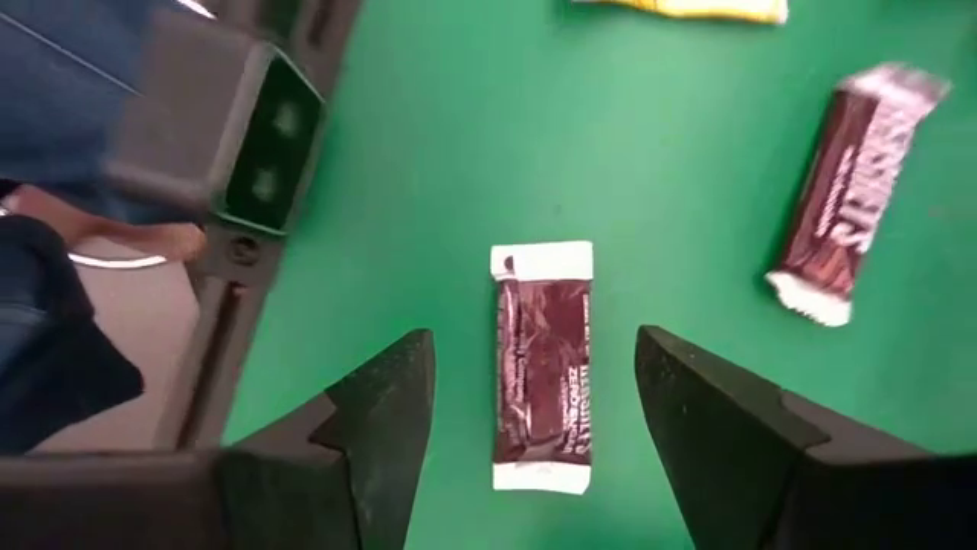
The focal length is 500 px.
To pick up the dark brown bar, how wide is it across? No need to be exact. About 28 millimeters, judging by the image.
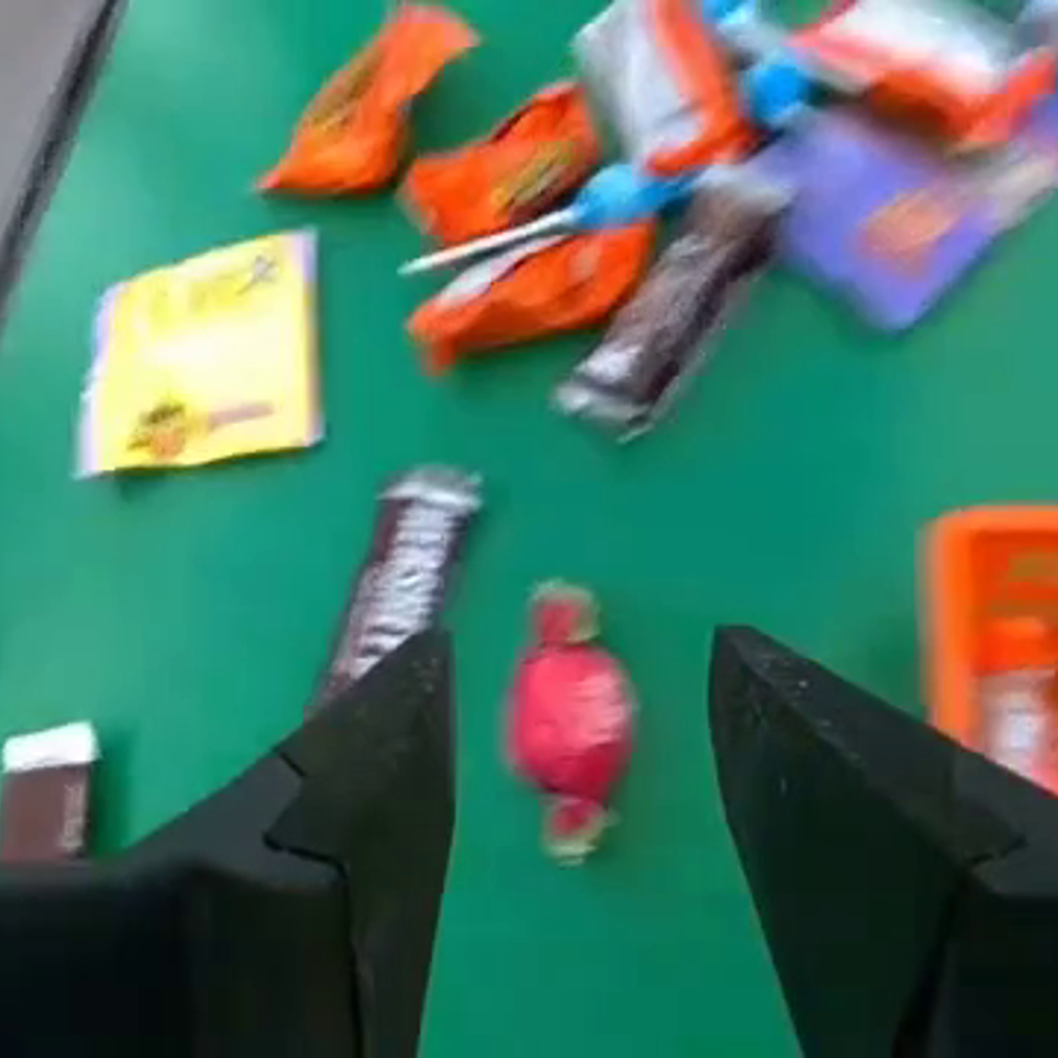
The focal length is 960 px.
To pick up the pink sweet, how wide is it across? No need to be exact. About 29 millimeters, judging by the image.
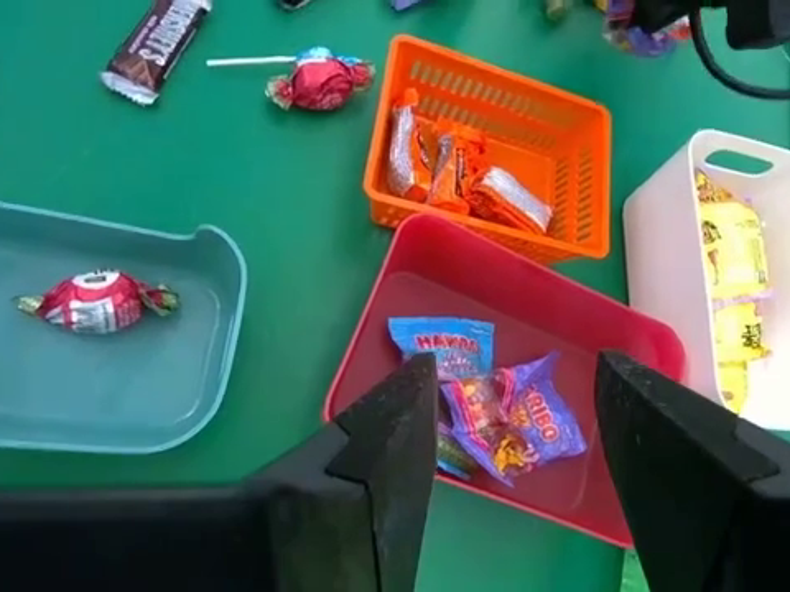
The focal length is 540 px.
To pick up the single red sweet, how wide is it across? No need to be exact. About 31 millimeters, judging by the image.
